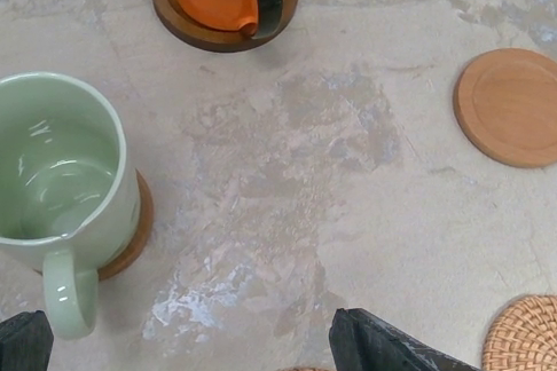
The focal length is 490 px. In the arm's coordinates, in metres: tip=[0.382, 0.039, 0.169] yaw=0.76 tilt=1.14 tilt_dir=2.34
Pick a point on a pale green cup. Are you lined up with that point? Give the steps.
Pale green cup: pixel (37, 174)
Where the gripper would land if it went straight down: (206, 360)
Gap right in the image ≈ -0.108 m
Gap up in the image ≈ 0.113 m
Image right, in the arm's axes = (cos(yaw), sin(yaw)) = (cos(0.76), sin(0.76)) = (0.725, 0.689)
Image up, in the arm's axes = (-sin(yaw), cos(yaw)) = (-0.689, 0.725)
Move = gap right × image right + gap up × image up = -0.108 × (0.725, 0.689) + 0.113 × (-0.689, 0.725) = (-0.156, 0.008) m
New position = tip + move = (0.382, 0.039) + (-0.156, 0.008) = (0.226, 0.047) m
Distance to move = √((-0.156)² + 0.008²) = 0.156 m
Lined up (within 0.02 m)? 0.156 ≥ 0.02, so no
